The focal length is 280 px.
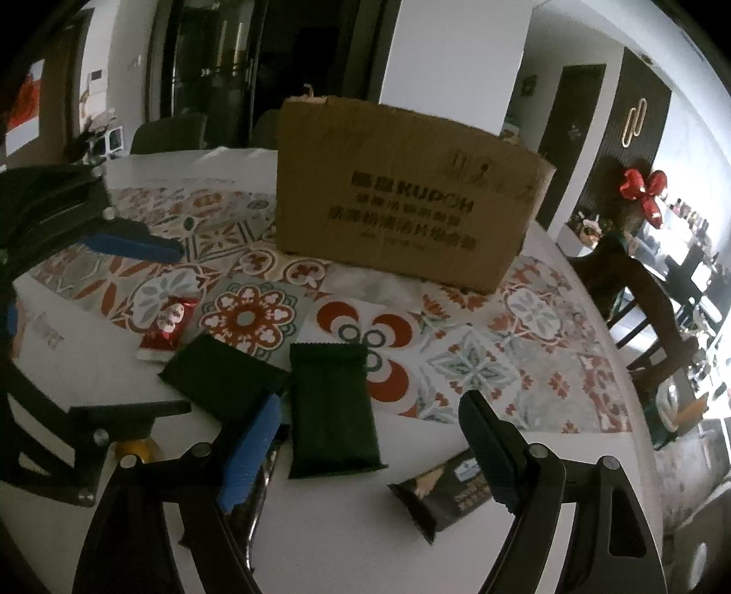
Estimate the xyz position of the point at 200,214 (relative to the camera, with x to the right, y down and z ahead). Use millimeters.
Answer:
(-228, -134, 312)

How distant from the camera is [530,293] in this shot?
0.302 m

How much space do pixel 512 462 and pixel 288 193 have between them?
0.799 ft

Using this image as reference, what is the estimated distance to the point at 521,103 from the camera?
2.733 meters

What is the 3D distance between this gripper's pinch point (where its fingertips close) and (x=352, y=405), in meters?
0.033

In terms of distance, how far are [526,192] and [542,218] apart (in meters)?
2.923

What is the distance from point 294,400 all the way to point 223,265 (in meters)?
0.167

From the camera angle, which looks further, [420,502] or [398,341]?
[398,341]

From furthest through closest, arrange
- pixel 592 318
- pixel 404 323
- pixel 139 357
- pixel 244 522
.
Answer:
pixel 592 318
pixel 404 323
pixel 139 357
pixel 244 522

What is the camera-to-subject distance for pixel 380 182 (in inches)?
8.20

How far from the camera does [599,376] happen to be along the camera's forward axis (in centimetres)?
22.3

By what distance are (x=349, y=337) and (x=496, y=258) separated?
15.5cm

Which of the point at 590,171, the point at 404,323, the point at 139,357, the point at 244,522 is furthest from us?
the point at 590,171

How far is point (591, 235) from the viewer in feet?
5.274

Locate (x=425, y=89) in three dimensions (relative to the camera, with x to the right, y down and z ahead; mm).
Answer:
(253, -1033, 971)

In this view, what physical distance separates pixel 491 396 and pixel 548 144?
3483 mm

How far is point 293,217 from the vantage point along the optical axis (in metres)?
0.240

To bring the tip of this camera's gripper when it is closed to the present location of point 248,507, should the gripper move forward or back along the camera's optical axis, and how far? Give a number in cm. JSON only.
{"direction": "back", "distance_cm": 2.3}

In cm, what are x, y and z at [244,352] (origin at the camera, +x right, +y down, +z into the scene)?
(-8.1, 2.5, 16.9)

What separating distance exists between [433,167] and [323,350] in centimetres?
15.9

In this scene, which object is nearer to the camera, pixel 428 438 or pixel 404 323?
pixel 428 438

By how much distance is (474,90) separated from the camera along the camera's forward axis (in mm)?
927

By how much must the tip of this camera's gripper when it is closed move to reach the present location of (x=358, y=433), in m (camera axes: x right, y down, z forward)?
(-0.007, 0.029, 0.016)

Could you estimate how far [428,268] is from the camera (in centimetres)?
26.3

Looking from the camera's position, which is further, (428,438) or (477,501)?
(428,438)

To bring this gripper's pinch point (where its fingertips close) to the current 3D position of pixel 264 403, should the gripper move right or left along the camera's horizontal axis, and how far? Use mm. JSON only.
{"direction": "left", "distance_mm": 41}

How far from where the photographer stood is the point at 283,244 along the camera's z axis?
0.261 meters
